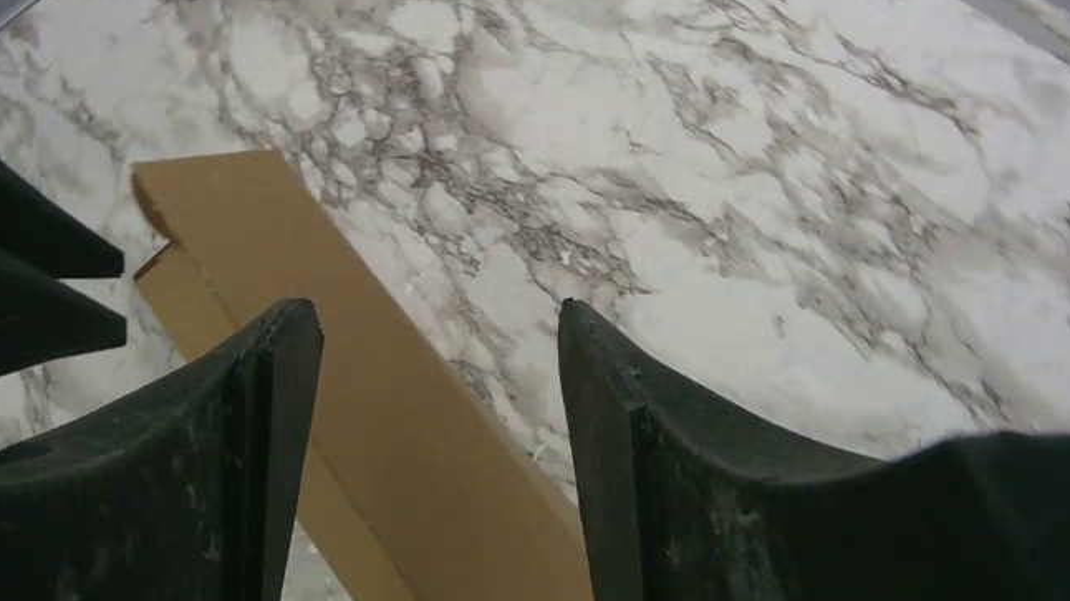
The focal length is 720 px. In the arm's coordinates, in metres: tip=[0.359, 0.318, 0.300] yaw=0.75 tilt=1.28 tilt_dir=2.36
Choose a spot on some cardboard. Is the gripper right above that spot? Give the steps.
Cardboard: pixel (439, 522)
Spot straight below the gripper: (523, 447)
Gap right in the picture ≈ -0.016 m
Gap up in the picture ≈ -0.040 m
Picture right, in the arm's axes = (cos(yaw), sin(yaw)) = (cos(0.75), sin(0.75)) = (0.732, 0.682)
Picture up, in the arm's axes = (-sin(yaw), cos(yaw)) = (-0.682, 0.732)
Move = gap right × picture right + gap up × picture up = -0.016 × (0.732, 0.682) + (-0.040) × (-0.682, 0.732) = (0.016, -0.040) m
Target = tip + move = (0.359, 0.318) + (0.016, -0.040) = (0.375, 0.278) m
Length of the move = √(0.016² + (-0.040)²) = 0.043 m
Lined up (within 0.02 m)? 0.043 ≥ 0.02, so no
